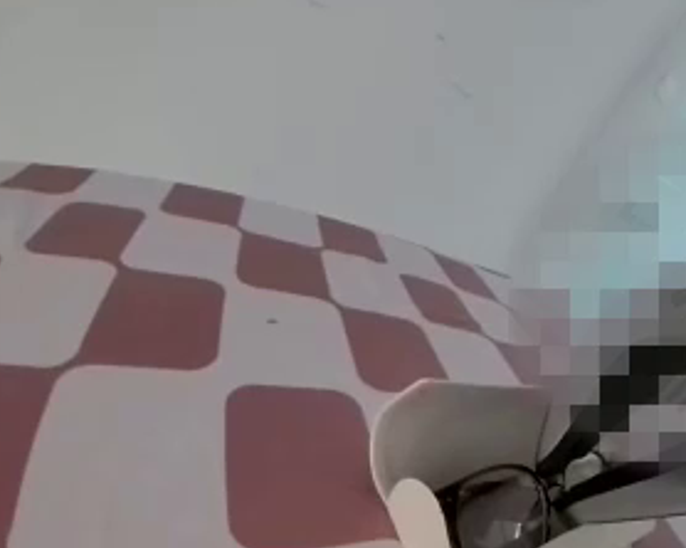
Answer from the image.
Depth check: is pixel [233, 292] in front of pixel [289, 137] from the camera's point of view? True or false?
true

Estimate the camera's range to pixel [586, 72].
94.5cm

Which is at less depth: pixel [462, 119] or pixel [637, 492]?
pixel [637, 492]

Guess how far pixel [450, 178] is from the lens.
98.8cm

